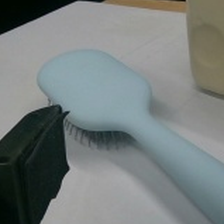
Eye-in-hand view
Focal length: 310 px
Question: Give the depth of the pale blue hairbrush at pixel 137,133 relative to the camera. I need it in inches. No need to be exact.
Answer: Around 8 inches

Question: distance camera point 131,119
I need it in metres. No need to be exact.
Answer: Around 0.21 metres

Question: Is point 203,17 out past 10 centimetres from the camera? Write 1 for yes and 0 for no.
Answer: 1

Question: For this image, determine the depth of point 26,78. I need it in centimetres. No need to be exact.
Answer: Around 37 centimetres

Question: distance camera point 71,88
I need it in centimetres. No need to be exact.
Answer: Around 24 centimetres

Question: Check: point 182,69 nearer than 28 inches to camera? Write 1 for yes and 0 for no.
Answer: 1

